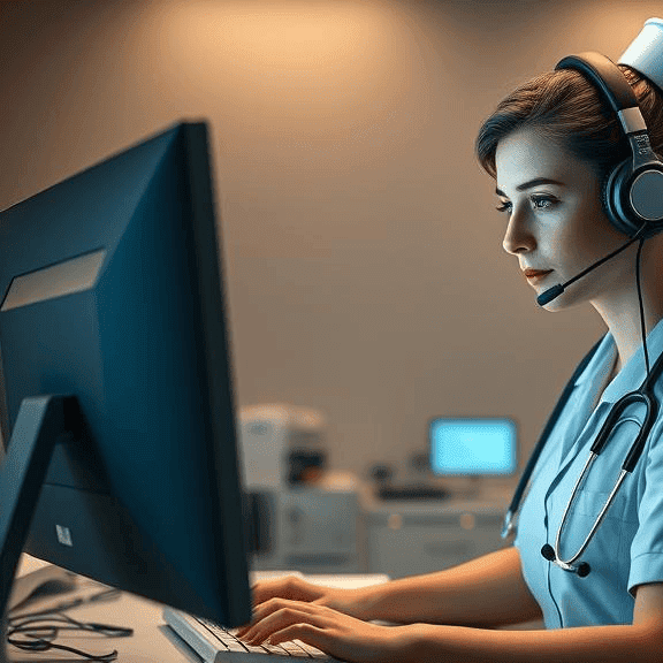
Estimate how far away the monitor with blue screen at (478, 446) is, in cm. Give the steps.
Opposite edges: (429, 446), (517, 446)
Physical span ~ 35.1 cm
Apparent span = 517 - 429 = 88 px
Focal length ~ 1000 px
Depth = focal length * physical span / apparent span = 1000 * 35.1 / 88 = 398.9 cm
